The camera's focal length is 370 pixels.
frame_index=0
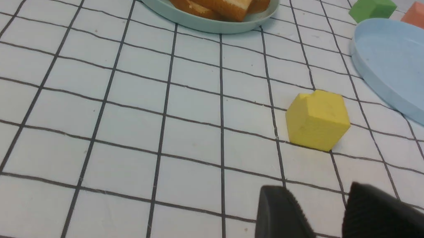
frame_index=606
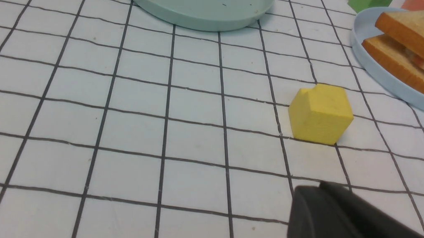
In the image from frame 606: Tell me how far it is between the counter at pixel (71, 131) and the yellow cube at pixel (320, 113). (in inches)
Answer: 7.2 in
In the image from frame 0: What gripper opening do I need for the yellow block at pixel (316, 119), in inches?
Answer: 2.0 in
